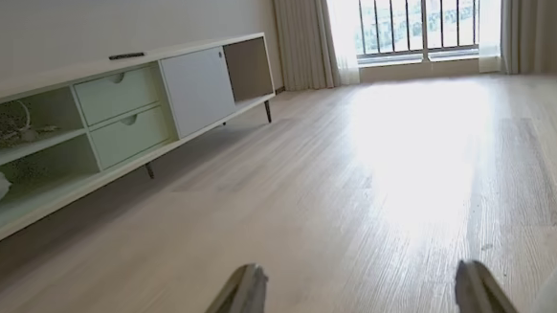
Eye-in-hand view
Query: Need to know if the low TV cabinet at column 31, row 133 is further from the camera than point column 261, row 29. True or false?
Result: false
